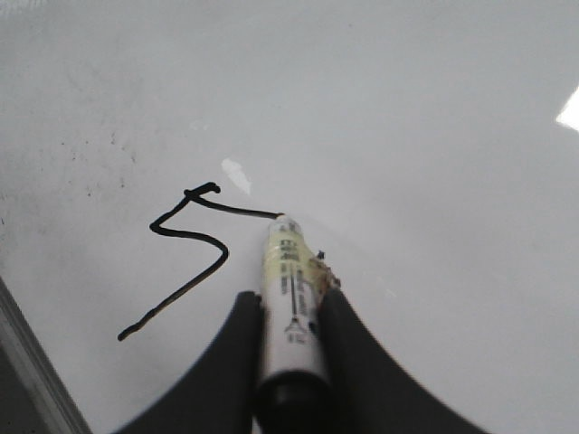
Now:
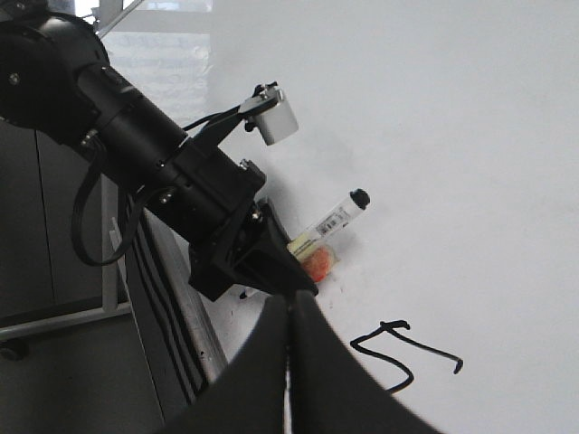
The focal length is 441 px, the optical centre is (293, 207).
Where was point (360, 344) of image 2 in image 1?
[163, 225]
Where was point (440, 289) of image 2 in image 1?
[250, 133]
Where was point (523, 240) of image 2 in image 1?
[344, 45]
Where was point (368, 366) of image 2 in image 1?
[176, 251]
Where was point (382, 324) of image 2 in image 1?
[186, 193]
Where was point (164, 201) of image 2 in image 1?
moved
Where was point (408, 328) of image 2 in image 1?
[218, 191]
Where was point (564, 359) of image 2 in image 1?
[397, 188]
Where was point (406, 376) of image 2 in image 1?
[220, 253]
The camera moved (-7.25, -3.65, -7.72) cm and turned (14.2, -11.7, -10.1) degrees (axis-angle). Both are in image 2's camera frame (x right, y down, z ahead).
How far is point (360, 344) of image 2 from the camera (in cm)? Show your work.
Same point in image 1: (163, 225)
Lens distortion: small
With the camera's turn undone = (163, 225) rotated by (-14.2, 11.7, 10.1) degrees = (243, 319)
Parallax in x = 243 - 360 = -117 px
Pixels from centre = 243 - 293 = -50 px
Depth = (focal length · move right - pixels from centre · move ahead) / parallax = (441 · (-7.25) - (-50) · (-7.72)) / (-117) = (-3197.25 - 386) / (-117) = -3583.25 / (-117) = 30.6 cm
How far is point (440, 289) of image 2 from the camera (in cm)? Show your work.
Same point in image 1: (250, 133)
Lens distortion: small
With the camera's turn undone = (250, 133) rotated by (-14.2, 11.7, 10.1) degrees = (344, 244)
Parallax in x = 344 - 440 = -96 px
Pixels from centre = 344 - 293 = 51 px
Depth = (focal length · move right - pixels from centre · move ahead) / parallax = (441 · (-7.25) - 51 · (-7.72)) / (-96) = (-3197.25 - (-393.72)) / (-96) = -2803.53 / (-96) = 29.2 cm
